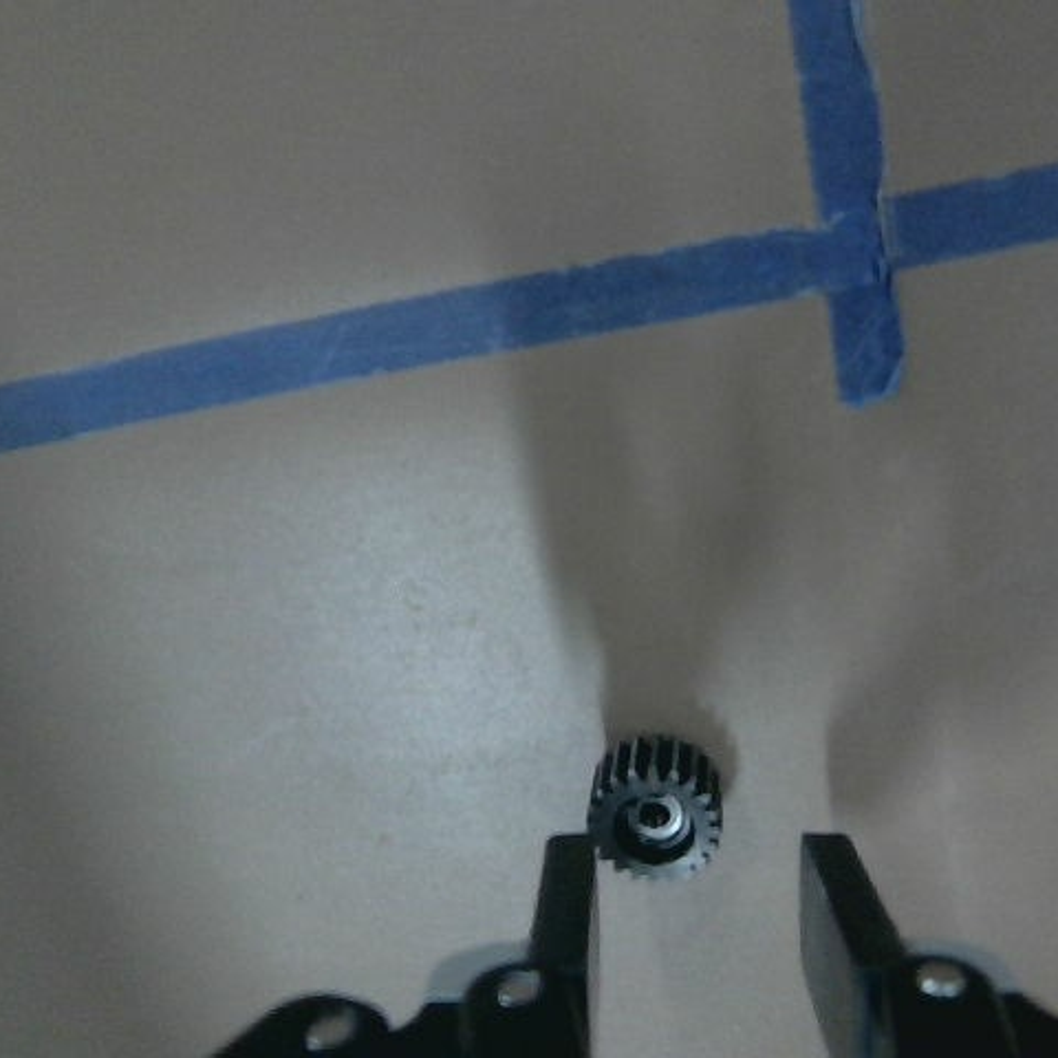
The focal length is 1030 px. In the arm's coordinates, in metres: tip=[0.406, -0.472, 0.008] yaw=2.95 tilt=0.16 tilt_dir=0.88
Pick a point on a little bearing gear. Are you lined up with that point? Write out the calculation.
Little bearing gear: pixel (653, 803)
Going straight down, the gripper lands at: (697, 877)
Gap right in the image ≈ -0.006 m
Gap up in the image ≈ 0.012 m
Image right, in the arm's axes = (cos(yaw), sin(yaw)) = (cos(2.95), sin(2.95)) = (-0.982, 0.190)
Image up, in the arm's axes = (-sin(yaw), cos(yaw)) = (-0.190, -0.982)
Move = gap right * image right + gap up * image up = -0.006 * (-0.982, 0.190) + 0.012 * (-0.190, -0.982) = (0.004, -0.013) m
Target = tip + move = (0.406, -0.472) + (0.004, -0.013) = (0.410, -0.485) m
Distance to move = sqrt(0.004^2 + (-0.013)^2) = 0.014 m
Lined up (within 0.02 m)? 0.014 < 0.02, so yes
